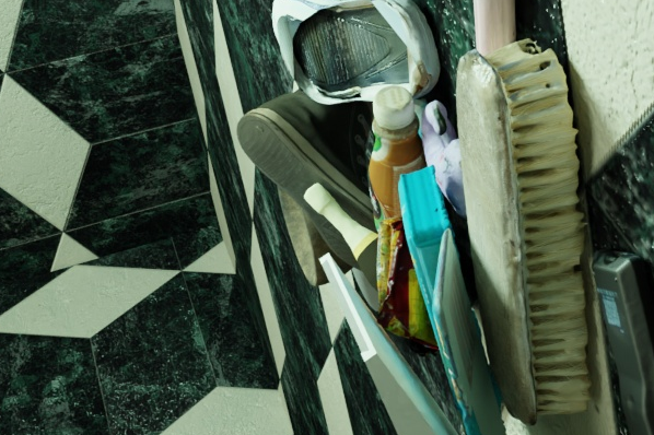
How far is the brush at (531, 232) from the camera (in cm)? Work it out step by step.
Edges: (507, 45), (546, 414)
Physical size parallel to the image plane ~ 23.8 cm
Size in the image = sqrt((546 - 507)**2 + (414 - 45)**2) = 371 px
Focal length ~ 1000 px
Distance from the camera = focal length * physical size / size in the image = 1000 * 23.8 / 371 = 64.2 cm
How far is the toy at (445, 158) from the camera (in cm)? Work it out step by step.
Edges: (437, 100), (459, 215)
Physical size parallel to the image plane ~ 9.0 cm
Size in the image = sqrt((459 - 437)**2 + (215 - 100)**2) = 117 px
Distance from the camera = focal length * physical size / size in the image = 1000 * 9.0 / 117 = 76.9 cm
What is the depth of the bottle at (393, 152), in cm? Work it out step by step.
Edges: (401, 86), (394, 218)
Physical size parallel to the image plane ~ 11.2 cm
Size in the image = sqrt((401 - 394)**2 + (218 - 86)**2) = 132 px
Distance from the camera = focal length * physical size / size in the image = 1000 * 11.2 / 132 = 84.8 cm
